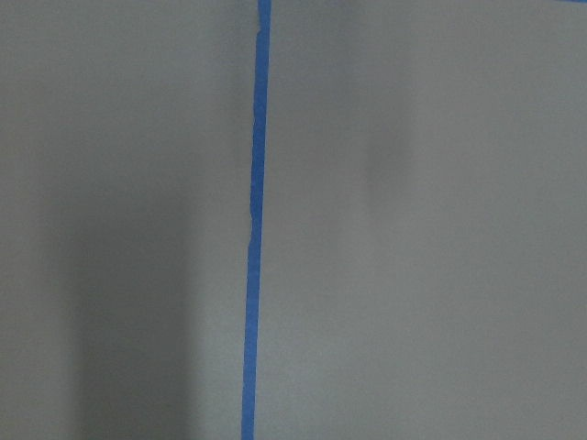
The distance between the lens and pixel (59, 44) is 306 millimetres.
In camera coordinates, pixel (539, 126) has a depth of 330 millimetres.
The image puts pixel (293, 27) at a depth of 315 millimetres.
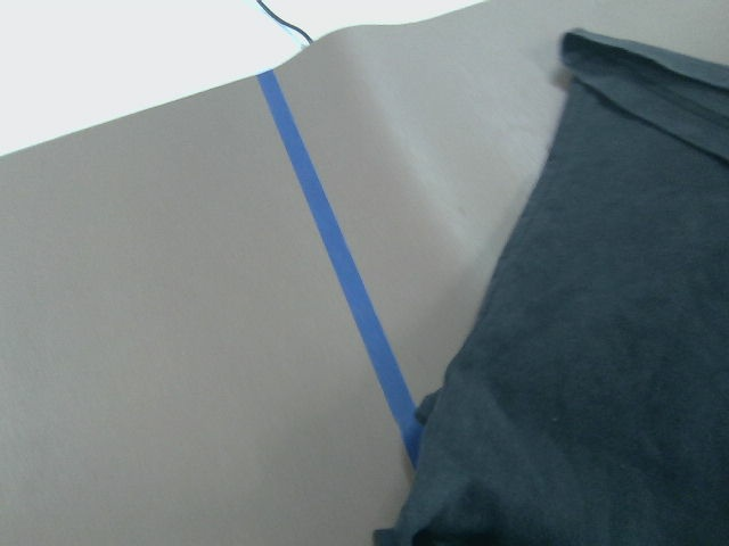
The distance between the lens and pixel (273, 328) is 236 millimetres.
In camera coordinates, pixel (451, 158) has a depth of 273 millimetres.
The image puts pixel (623, 316) at a depth of 225 millimetres.
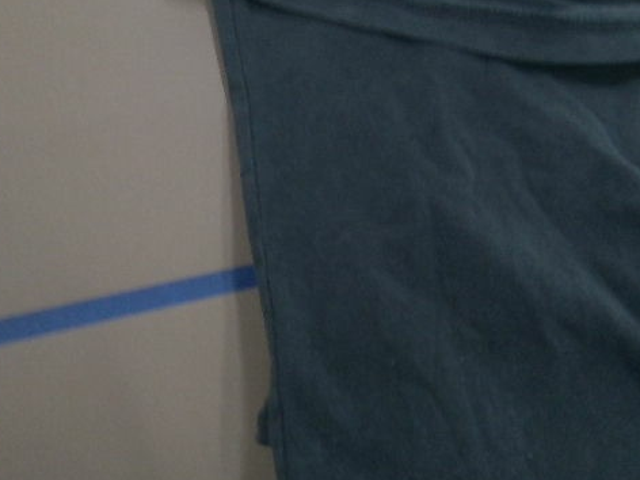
The distance between the lens and pixel (99, 421) is 221 millimetres.
In camera coordinates, pixel (200, 166) has a depth of 263 millimetres.
The image puts pixel (83, 288) at a depth of 238 millimetres.
